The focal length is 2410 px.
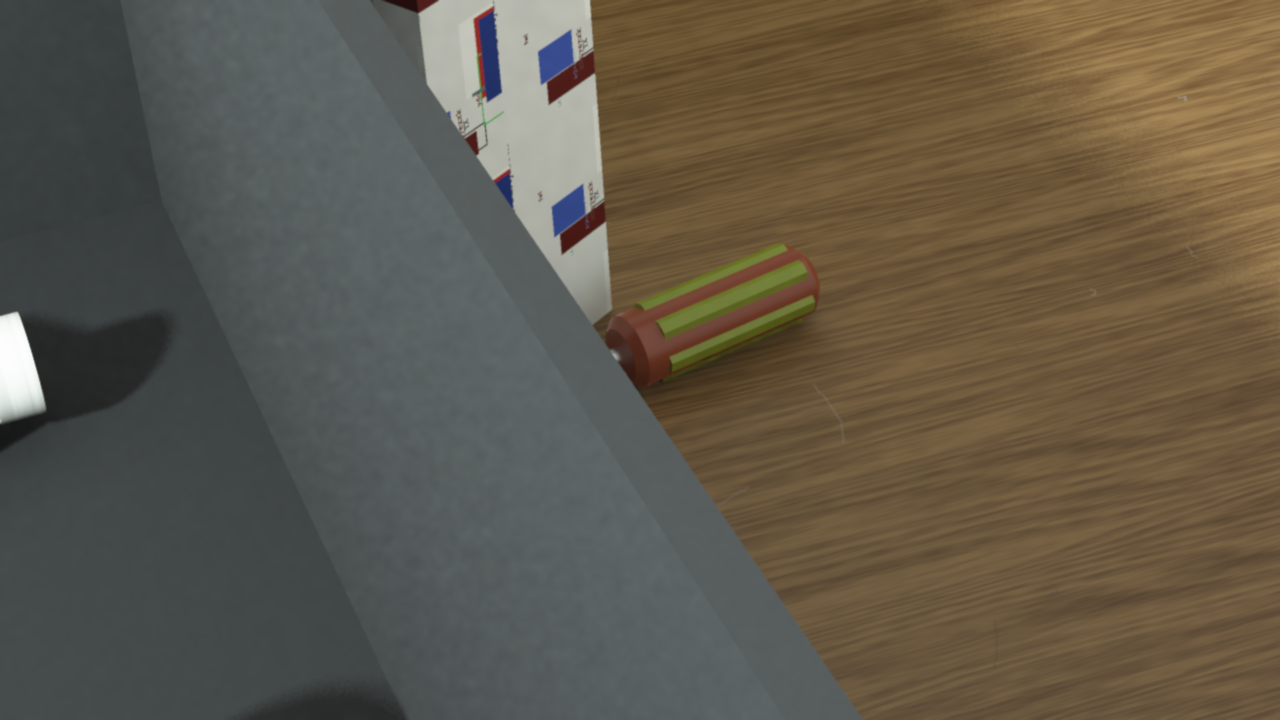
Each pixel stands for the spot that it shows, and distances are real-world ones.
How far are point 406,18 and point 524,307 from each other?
266 millimetres

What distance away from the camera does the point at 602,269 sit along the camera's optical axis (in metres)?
0.73

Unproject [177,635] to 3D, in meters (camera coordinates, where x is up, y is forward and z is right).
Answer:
(-0.073, 0.637, -0.123)

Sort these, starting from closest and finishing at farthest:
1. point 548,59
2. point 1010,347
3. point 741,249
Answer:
point 548,59 < point 1010,347 < point 741,249

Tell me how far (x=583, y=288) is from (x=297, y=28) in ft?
0.83

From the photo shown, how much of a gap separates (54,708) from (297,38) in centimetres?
21.6

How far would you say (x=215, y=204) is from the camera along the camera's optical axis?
0.68 meters

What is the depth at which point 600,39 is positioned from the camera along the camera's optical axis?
34.75 inches

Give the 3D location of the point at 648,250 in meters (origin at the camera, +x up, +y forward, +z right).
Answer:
(0.035, 0.773, 0.003)

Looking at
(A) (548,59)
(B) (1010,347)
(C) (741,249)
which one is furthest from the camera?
(C) (741,249)

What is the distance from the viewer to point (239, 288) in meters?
0.68

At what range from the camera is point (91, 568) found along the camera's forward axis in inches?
26.00

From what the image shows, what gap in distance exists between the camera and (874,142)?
81.8cm

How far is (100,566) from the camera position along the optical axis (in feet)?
2.17

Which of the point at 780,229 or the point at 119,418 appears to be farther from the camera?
the point at 780,229

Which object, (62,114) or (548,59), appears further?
(62,114)

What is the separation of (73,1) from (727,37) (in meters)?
0.24

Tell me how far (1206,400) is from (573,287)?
0.19 meters

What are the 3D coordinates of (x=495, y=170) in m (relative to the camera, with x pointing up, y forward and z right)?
(0.053, 0.673, -0.040)

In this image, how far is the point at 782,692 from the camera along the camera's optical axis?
30.8 centimetres

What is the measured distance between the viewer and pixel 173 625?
2.102 feet

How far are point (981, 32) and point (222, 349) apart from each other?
0.31 meters

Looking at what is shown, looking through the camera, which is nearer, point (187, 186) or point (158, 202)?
point (187, 186)
